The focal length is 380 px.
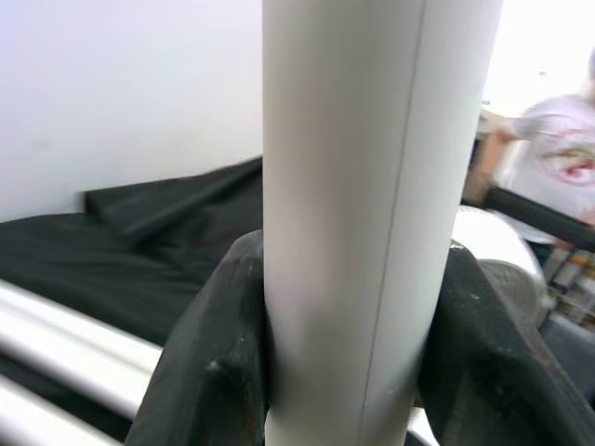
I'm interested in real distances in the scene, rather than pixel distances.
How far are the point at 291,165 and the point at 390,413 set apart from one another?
0.156ft

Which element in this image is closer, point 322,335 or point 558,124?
point 322,335

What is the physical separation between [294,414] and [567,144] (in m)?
1.13

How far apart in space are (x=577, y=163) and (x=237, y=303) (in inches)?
44.49

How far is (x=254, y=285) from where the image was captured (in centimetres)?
6.5

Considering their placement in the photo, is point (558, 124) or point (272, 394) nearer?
point (272, 394)

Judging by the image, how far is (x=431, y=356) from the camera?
0.216 ft

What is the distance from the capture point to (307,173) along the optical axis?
55 millimetres

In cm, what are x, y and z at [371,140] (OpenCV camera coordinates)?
(1.0, -1.1, 5.3)

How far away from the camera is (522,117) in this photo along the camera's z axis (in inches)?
40.39

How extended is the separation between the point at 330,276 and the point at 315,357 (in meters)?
0.01

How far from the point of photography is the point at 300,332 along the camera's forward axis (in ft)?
0.20

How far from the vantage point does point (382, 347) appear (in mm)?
61

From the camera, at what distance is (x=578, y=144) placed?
93.2 centimetres

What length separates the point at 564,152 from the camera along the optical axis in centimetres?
95.1

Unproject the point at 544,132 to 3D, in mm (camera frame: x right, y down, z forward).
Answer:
(631, -232, 979)

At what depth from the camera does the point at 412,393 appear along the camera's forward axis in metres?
0.07

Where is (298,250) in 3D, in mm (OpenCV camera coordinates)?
(0, 4, 58)

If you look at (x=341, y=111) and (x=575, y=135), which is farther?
(x=575, y=135)

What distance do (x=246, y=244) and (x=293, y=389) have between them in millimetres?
28
